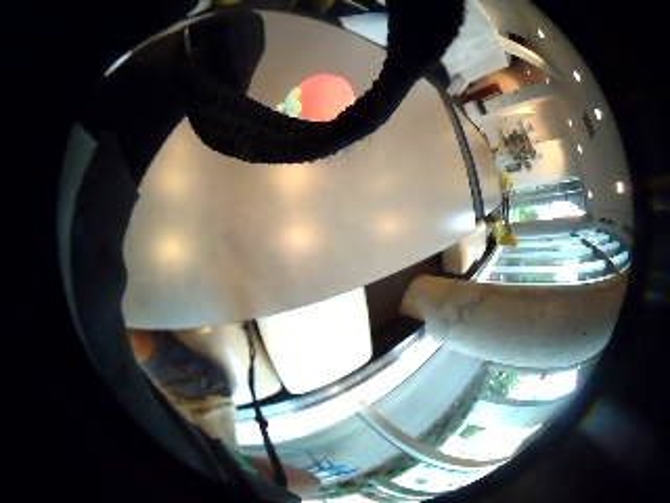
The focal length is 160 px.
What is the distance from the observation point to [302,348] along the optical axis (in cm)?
57.8

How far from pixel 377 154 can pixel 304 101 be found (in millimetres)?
217

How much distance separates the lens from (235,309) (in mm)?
218

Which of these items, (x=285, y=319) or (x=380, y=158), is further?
(x=285, y=319)

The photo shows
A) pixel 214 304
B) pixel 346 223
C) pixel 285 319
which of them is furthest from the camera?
pixel 285 319

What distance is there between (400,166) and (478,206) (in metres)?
0.875

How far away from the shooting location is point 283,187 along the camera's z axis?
258 mm

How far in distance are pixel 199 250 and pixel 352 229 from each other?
280 millimetres

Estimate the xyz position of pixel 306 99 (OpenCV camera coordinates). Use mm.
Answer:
(-75, -321, 270)

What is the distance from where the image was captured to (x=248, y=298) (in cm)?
22.9

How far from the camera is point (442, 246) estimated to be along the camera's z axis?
1.689 ft

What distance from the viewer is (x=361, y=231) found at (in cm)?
33.5

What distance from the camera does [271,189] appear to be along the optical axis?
24.7 centimetres

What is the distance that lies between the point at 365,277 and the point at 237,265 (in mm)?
254

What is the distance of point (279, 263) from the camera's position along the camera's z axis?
25.6cm

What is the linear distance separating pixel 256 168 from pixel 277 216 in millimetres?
93

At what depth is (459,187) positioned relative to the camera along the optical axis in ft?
2.018

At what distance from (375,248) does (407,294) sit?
909 mm

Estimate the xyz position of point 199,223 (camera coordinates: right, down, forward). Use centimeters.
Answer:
(-21.8, -3.0, 19.2)

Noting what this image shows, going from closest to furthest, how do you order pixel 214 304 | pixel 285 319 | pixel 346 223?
1. pixel 214 304
2. pixel 346 223
3. pixel 285 319

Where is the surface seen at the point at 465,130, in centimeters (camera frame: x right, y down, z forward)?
(86.4, -76.5, 73.4)

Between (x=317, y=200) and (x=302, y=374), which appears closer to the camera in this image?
(x=317, y=200)
